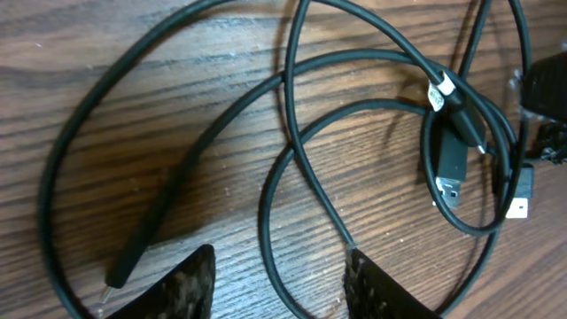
Guess how far the surface at x=205, y=27 is from the lens. Round it. Use a full sentence.
Answer: The surface at x=205, y=27 is at a depth of 0.10 meters.
Range to the surface at x=449, y=101? Round it. Use a full sentence.
Answer: In camera coordinates, the surface at x=449, y=101 has a depth of 0.12 meters.
Tell me if the surface at x=257, y=212 is beyond 0.3 meters from the camera. (Y/N)
Answer: N
